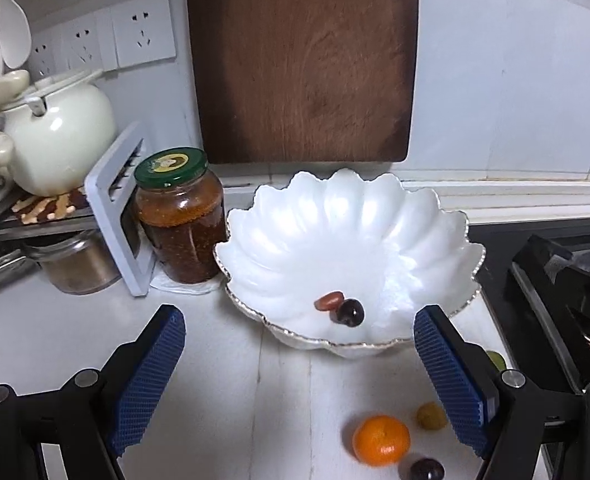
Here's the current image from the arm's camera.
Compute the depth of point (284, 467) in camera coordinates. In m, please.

About 0.238 m from the camera.

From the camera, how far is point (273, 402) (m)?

I'd say 0.288 m.

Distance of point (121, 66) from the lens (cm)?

I'd say 37.4 cm.

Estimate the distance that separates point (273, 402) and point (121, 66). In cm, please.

Just about 44.2 cm.

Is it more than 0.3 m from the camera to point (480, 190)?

yes

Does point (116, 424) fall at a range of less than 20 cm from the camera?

yes

